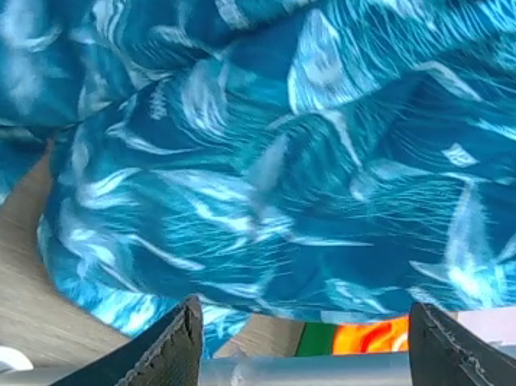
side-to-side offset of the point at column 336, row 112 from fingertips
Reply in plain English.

1.0 cm right, roughly.

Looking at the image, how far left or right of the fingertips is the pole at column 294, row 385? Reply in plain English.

0.8 cm left, more or less.

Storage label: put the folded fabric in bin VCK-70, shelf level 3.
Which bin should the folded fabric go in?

The folded fabric should go in bin VCK-70.

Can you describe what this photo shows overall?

A crumpled blue and teal fabric with pale, feathery markings fills most of the view. Dark gripper fingers and a grey bar run along the bottom edge, with a greyish-brown surface and some green, orange and pink showing nearby.

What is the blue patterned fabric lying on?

It is lying on a greyish-brown surface that looks like wood.

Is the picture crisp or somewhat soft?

The picture is somewhat soft, with fine details looking a bit smeared.

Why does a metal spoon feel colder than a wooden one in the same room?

Metal conducts heat away from your hand faster than wood does.

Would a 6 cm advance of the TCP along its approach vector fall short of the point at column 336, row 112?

yes

